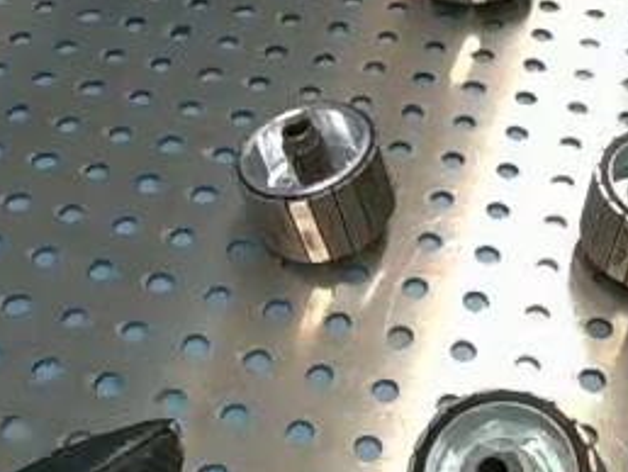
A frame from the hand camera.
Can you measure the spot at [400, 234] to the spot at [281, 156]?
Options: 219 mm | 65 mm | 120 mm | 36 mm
36 mm
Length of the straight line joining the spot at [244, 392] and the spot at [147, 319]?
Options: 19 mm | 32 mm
32 mm
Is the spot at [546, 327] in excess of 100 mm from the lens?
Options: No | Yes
Yes
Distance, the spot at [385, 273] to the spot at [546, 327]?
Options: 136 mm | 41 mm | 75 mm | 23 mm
41 mm
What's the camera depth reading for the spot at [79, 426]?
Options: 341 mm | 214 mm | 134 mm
214 mm
